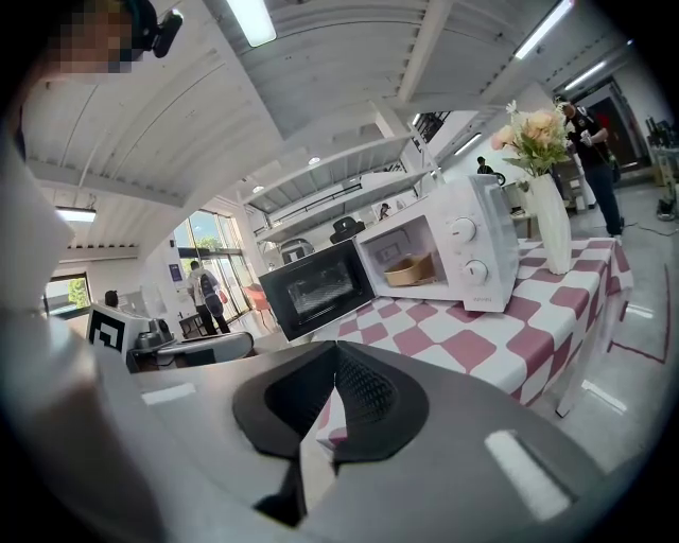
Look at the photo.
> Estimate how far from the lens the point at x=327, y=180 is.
About 176.1 centimeters.
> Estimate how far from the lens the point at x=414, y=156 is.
About 166.0 centimeters.
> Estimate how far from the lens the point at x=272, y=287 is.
About 48.7 centimeters.
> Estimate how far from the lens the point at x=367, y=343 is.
About 34.8 centimeters.
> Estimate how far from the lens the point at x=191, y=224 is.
About 411.6 centimeters.
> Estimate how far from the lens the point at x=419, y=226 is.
About 61.8 centimeters.
